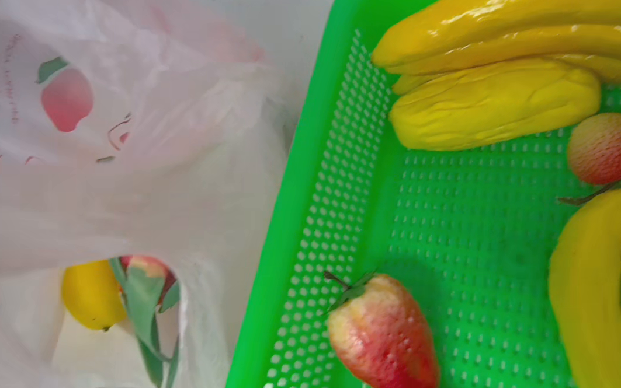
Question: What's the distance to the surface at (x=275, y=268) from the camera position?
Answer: roughly 22.9 centimeters

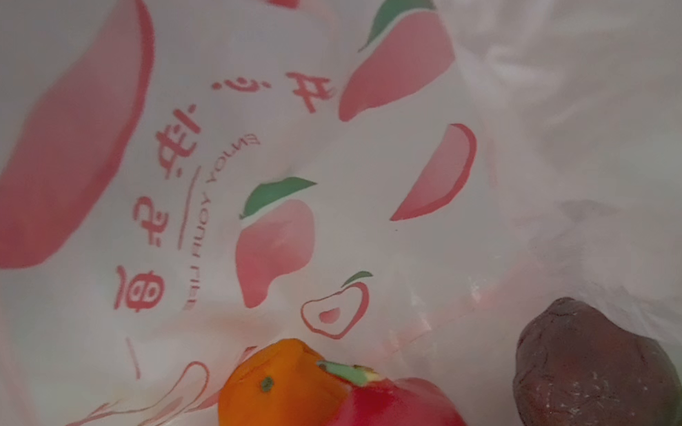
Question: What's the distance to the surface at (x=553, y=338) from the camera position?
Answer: roughly 20.1 centimeters

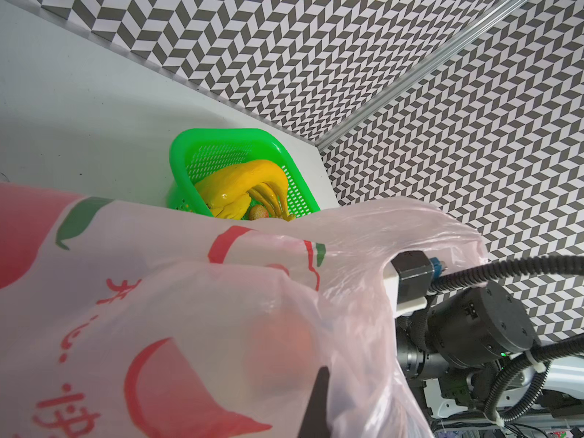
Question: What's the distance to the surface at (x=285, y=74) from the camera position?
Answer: roughly 61.8 centimeters

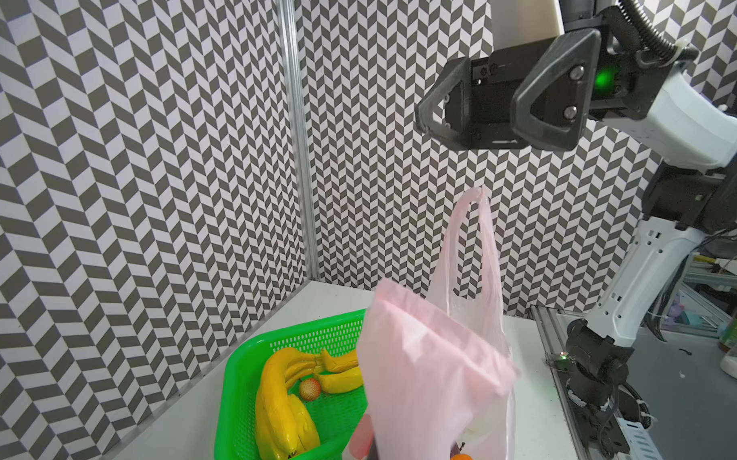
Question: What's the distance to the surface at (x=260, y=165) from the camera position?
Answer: roughly 71.4 centimeters

